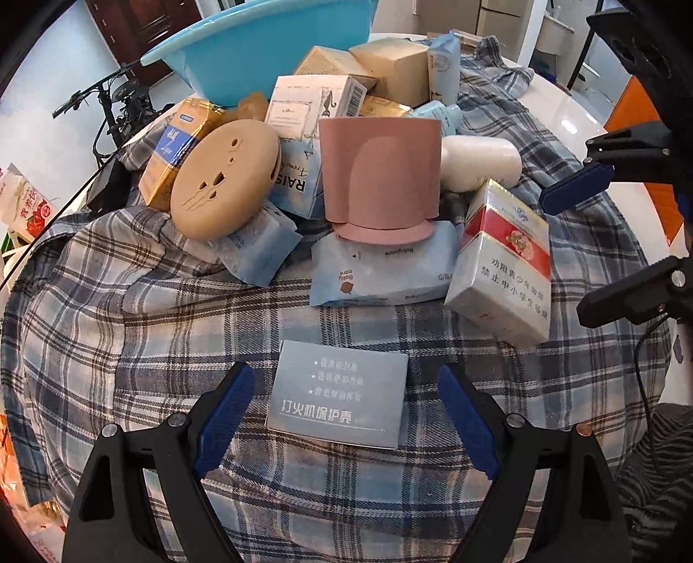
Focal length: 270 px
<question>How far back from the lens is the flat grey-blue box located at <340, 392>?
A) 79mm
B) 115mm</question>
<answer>B)</answer>
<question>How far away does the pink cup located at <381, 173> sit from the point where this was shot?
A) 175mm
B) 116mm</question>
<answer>B)</answer>
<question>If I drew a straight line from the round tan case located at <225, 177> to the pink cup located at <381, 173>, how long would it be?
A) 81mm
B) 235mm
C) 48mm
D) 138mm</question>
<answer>A)</answer>
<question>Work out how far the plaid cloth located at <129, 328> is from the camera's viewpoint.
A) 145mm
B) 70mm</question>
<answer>A)</answer>
